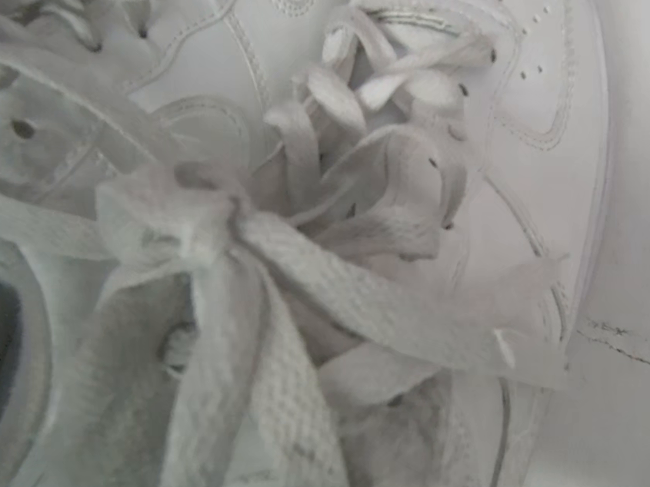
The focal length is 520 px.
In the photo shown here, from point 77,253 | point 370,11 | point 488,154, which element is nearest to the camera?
point 77,253

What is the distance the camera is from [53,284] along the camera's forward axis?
118 mm

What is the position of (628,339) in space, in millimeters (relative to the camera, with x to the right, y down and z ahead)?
(100, 30, 158)

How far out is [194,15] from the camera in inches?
6.57

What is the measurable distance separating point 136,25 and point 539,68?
0.123 m

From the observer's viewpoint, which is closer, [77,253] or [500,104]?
[77,253]

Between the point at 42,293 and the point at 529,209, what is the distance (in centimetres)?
12.3

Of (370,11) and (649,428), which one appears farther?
(370,11)

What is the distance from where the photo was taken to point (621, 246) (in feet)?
0.540

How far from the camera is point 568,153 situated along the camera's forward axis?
149 mm

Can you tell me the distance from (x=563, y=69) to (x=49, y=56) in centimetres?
14.0

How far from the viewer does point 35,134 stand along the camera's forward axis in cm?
12.9

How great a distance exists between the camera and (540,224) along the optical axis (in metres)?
0.143

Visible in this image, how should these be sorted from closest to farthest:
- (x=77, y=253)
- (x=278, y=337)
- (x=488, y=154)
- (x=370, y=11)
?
1. (x=278, y=337)
2. (x=77, y=253)
3. (x=488, y=154)
4. (x=370, y=11)

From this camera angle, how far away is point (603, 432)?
15.4 cm

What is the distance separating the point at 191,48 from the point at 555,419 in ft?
0.522

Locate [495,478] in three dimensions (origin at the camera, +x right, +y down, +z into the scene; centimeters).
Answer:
(3.8, 4.9, 11.2)

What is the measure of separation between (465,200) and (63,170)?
0.325 ft

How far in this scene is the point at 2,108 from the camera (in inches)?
5.01

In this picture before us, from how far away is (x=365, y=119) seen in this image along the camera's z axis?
15.2cm

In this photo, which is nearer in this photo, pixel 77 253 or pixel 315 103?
pixel 77 253

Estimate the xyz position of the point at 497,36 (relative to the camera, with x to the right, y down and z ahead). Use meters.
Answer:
(0.057, -0.063, 0.159)

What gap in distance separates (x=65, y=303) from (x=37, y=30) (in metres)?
0.072
